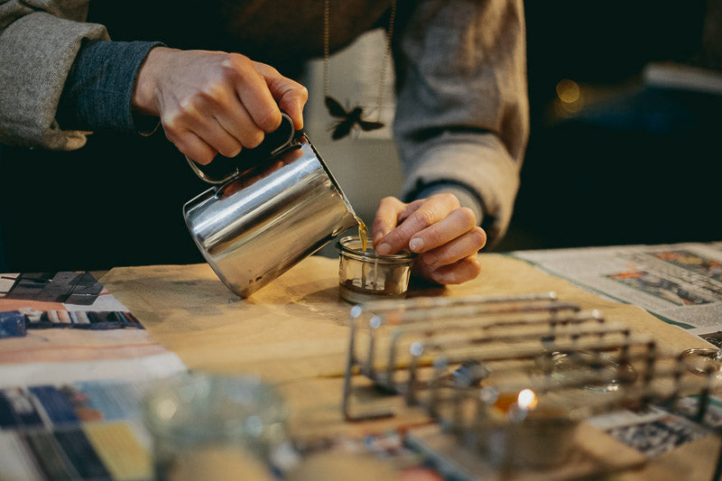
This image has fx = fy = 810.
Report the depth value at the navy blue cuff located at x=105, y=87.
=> About 24.3 in
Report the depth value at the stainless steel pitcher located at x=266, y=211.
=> About 22.5 in
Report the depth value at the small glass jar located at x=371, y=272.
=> About 24.6 in
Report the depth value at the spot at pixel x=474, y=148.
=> About 32.6 in
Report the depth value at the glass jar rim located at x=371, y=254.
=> About 24.2 in
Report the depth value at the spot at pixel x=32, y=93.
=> About 24.4 in
